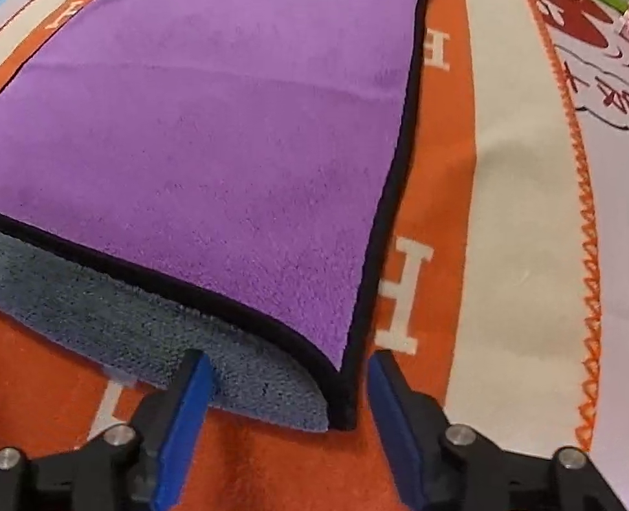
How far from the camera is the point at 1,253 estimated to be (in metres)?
0.14

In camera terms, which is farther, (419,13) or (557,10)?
(557,10)

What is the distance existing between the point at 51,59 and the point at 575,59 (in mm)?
411

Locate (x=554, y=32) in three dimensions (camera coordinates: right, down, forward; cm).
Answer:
(21.3, -19.3, 25.8)

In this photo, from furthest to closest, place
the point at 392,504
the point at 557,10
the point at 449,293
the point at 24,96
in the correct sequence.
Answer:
1. the point at 557,10
2. the point at 24,96
3. the point at 449,293
4. the point at 392,504

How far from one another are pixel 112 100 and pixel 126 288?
0.13 m

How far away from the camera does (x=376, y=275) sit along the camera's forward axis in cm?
15.2

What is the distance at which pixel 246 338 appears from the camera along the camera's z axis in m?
0.12

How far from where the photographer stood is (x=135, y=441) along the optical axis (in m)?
0.07

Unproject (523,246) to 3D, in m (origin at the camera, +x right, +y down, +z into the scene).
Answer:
(0.096, -0.004, 0.164)

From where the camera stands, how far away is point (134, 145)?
0.18m

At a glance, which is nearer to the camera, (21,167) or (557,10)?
(21,167)

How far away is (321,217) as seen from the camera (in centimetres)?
16.2

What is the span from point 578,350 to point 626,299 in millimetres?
47

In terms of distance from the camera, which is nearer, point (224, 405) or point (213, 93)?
point (224, 405)

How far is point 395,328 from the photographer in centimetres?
14.8

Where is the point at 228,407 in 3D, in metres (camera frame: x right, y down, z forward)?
(-0.029, 0.052, 0.126)

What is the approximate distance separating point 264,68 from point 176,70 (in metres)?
0.05

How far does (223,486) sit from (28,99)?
0.864ft

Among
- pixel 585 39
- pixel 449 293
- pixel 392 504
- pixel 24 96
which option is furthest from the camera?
pixel 585 39

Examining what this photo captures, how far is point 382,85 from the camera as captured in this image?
200mm

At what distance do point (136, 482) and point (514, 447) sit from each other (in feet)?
0.44

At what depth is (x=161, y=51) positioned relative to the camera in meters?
0.22
